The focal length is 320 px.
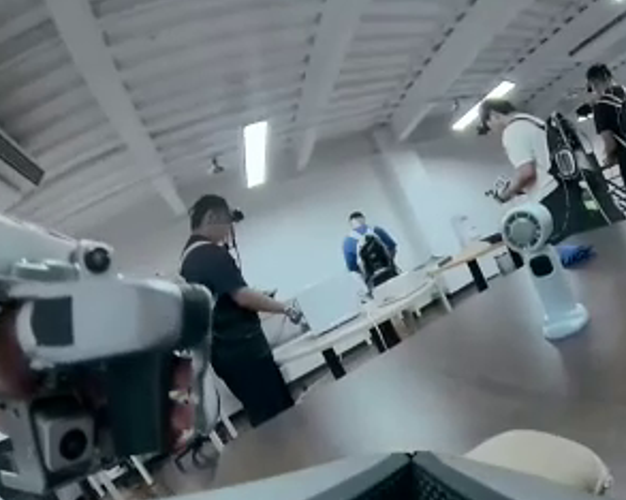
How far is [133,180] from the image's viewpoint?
371.3 cm

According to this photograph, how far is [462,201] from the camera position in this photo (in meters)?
4.95

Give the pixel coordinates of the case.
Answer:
(548, 458)

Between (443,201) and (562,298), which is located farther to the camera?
(443,201)

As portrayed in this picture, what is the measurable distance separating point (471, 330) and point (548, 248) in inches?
9.97

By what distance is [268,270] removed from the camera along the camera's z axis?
175.28 inches

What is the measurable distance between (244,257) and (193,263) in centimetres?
256.9

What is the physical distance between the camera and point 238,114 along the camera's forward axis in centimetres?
361.0

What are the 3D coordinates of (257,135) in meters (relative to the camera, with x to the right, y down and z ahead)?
(-0.520, -1.024, 2.986)

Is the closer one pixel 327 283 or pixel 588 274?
pixel 588 274

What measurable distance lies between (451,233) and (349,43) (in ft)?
10.91

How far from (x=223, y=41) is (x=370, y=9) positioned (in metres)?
1.28

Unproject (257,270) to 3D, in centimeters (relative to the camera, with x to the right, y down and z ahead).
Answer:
(-74.2, 26.2, 444.1)

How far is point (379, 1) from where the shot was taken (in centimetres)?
251.2

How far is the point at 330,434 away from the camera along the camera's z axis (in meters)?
0.42

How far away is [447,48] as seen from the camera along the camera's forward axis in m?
3.27

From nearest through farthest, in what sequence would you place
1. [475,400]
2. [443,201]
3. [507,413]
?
1. [507,413]
2. [475,400]
3. [443,201]

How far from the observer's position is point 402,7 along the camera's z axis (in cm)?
263.8
